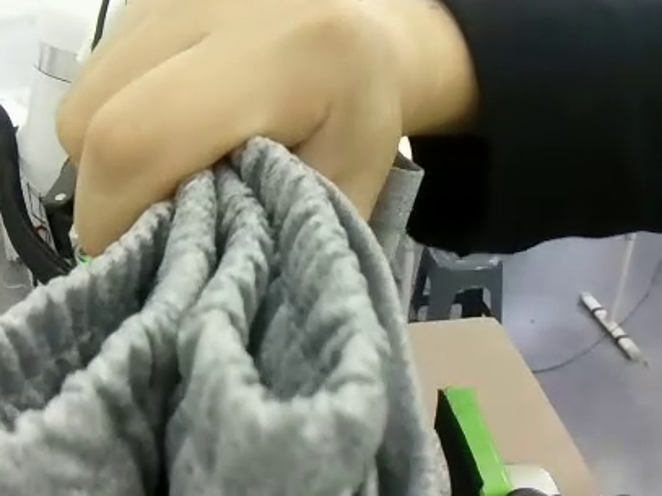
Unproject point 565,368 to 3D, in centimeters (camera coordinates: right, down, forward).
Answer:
(90.3, 45.9, 211.7)

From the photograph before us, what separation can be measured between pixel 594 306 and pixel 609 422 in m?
0.712

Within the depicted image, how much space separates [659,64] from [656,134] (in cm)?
2.8

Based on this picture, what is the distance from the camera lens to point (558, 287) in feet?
8.718

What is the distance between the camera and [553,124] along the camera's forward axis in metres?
0.195

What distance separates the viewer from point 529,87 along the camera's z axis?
19.0 centimetres

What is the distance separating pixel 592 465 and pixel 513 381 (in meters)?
1.168

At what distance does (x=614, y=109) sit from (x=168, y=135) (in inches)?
6.51

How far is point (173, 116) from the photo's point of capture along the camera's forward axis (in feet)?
0.363

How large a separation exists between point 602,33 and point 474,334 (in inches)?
29.01

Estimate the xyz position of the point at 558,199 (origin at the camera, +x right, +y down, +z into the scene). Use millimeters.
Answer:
(85, -18, 210)

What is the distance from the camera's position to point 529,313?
8.142ft

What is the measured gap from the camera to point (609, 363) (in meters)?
2.132

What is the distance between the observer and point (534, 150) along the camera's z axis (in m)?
0.197

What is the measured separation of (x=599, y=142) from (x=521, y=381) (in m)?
0.653

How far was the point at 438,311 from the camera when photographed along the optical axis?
6.858 feet

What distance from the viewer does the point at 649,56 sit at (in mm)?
200

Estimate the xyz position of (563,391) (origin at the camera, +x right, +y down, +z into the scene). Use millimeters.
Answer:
(855, 519, 2005)
